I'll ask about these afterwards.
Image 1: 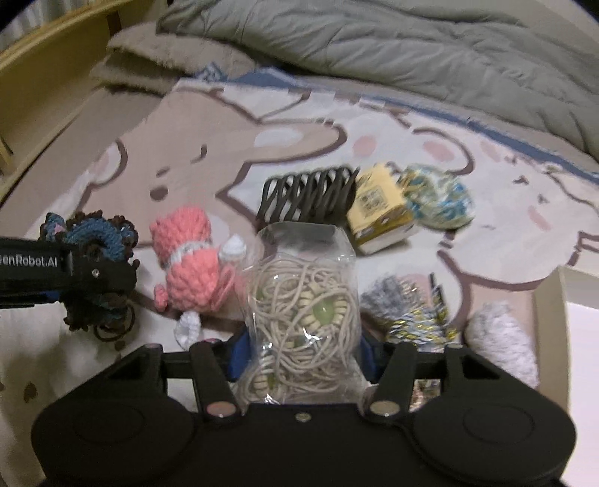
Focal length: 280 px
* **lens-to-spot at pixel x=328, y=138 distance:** 348 mm
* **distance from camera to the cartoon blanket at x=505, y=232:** 263 mm
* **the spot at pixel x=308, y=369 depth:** 114 mm
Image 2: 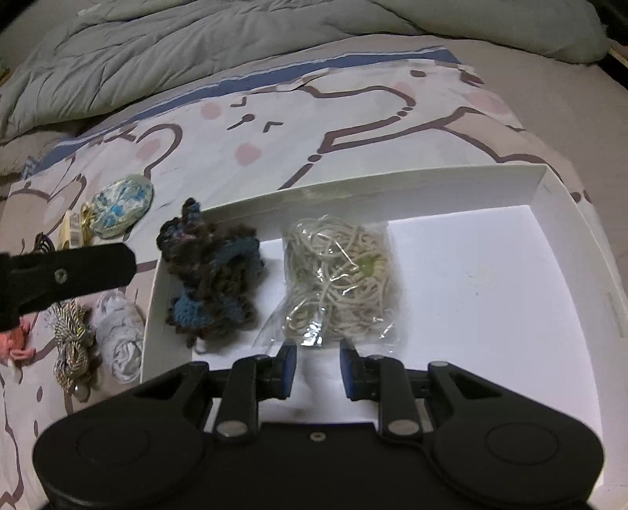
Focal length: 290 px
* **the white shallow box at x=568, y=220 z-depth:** 167 mm
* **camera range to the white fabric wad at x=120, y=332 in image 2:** 178 mm
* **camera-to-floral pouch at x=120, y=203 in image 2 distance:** 259 mm
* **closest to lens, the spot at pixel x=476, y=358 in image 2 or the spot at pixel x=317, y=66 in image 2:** the spot at pixel x=476, y=358 in image 2
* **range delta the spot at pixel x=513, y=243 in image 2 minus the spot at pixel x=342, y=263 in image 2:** 38 mm
